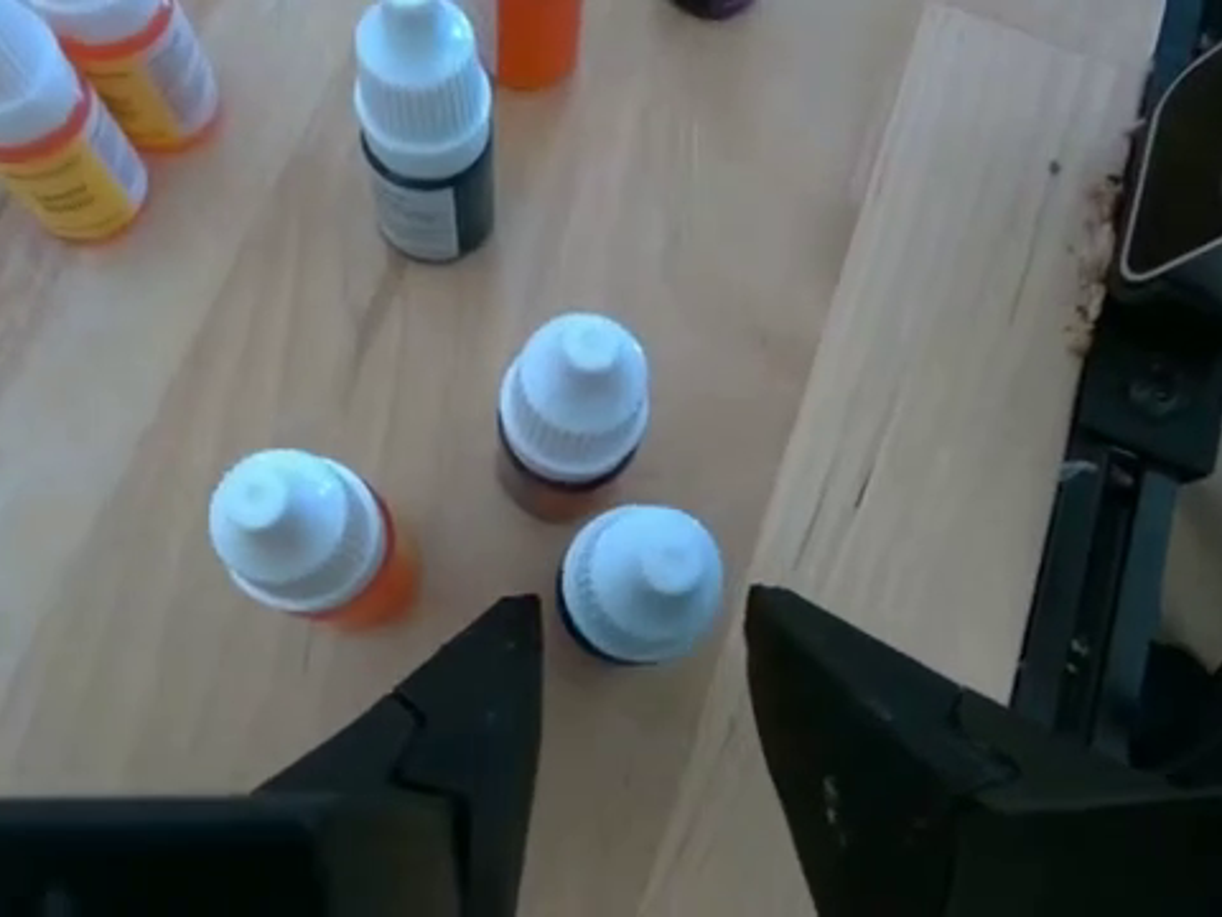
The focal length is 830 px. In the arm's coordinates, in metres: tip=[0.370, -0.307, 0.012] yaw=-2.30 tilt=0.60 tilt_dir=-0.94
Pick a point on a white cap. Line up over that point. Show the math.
White cap: at (637, 584)
Going straight down, the gripper lands at: (637, 612)
Gap right in the image ~ -0.005 m
Gap up in the image ~ 0.001 m
Image right, in the arm's axes = (cos(yaw), sin(yaw)) = (cos(-2.30), sin(-2.30)) = (-0.666, -0.746)
Image up, in the arm's axes = (-sin(yaw), cos(yaw)) = (0.746, -0.666)
Move = gap right * image right + gap up * image up = -0.005 * (-0.666, -0.746) + 0.001 * (0.746, -0.666) = (0.004, 0.003) m
Goal = tip + move = (0.370, -0.307) + (0.004, 0.003) = (0.374, -0.304) m
Distance to move = sqrt(0.004**2 + 0.003**2) = 0.005 m
Lined up before the move (within 0.02 m)? 0.005 < 0.02, so yes
